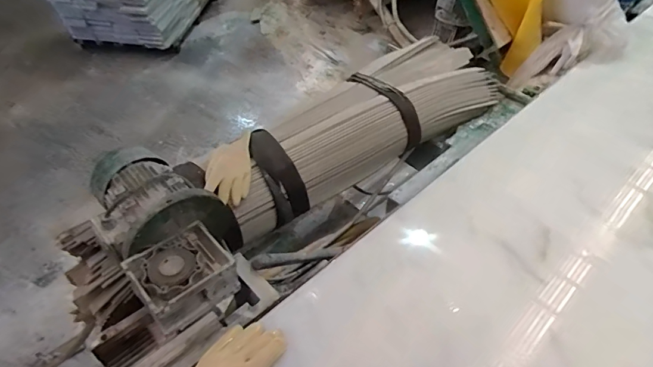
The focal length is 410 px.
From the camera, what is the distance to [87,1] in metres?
2.24

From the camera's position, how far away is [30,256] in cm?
155.6

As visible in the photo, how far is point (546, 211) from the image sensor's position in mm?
865

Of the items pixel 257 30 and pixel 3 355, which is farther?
pixel 257 30

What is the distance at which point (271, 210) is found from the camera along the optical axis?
3.284 ft

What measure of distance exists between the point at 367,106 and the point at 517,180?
0.42m

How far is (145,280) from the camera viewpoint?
2.130 ft

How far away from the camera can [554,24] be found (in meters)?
1.28

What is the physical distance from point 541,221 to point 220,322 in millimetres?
656

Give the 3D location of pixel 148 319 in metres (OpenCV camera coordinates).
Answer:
(-0.318, 0.241, 0.737)

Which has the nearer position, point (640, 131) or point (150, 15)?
point (640, 131)

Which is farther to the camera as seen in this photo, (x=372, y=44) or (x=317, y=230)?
(x=372, y=44)

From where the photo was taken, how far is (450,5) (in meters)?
2.02

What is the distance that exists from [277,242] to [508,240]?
1.817 feet

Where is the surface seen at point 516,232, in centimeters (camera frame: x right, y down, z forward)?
(37.6, 9.6, 82.0)

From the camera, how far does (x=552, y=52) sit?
1.28 metres

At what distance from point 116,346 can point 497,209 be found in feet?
2.51

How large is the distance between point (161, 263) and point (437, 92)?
2.825 ft

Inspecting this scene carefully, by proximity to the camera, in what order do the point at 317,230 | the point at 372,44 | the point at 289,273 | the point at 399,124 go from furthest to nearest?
the point at 372,44 → the point at 317,230 → the point at 399,124 → the point at 289,273

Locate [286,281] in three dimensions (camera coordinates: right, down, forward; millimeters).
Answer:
(-97, 237, 1000)

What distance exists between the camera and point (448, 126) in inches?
46.50

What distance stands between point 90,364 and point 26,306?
0.38 m

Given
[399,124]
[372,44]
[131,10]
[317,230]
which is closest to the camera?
[399,124]
